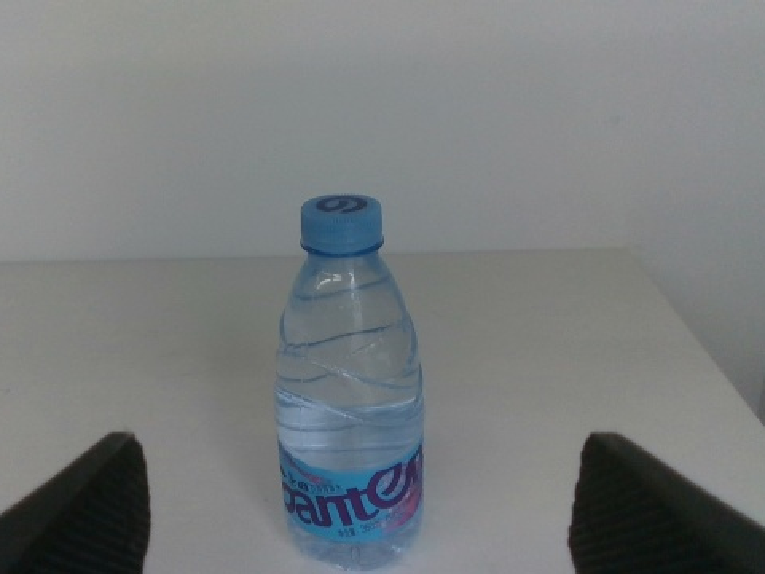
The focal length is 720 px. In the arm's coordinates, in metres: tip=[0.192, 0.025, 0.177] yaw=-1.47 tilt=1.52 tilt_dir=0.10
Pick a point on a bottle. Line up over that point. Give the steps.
Bottle: at (348, 367)
Spot straight below the gripper: below the picture
Gap right in the picture: about -0.001 m
Gap up in the picture: about 0.140 m
Picture right, in the arm's axes = (cos(yaw), sin(yaw)) = (cos(-1.47), sin(-1.47)) = (0.101, -0.995)
Picture up, in the arm's axes = (-sin(yaw), cos(yaw)) = (0.995, 0.101)
Move = gap right * picture right + gap up * picture up = -0.001 * (0.101, -0.995) + 0.140 * (0.995, 0.101) = (0.139, 0.015) m
Goal = tip + move = (0.192, 0.025) + (0.139, 0.015) = (0.331, 0.040) m
Length of the move = sqrt(0.139^2 + 0.015^2) = 0.140 m
Lined up before the move (within 0.02 m)? 0.140 >= 0.02, so no
